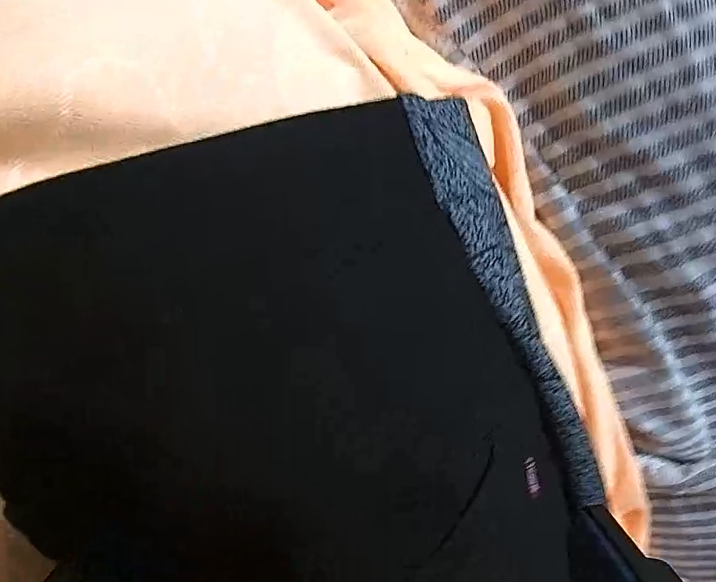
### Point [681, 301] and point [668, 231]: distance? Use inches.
Around 1.9 in.

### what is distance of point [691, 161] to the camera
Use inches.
Around 8.5 in.

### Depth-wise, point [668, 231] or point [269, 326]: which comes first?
Point [269, 326].

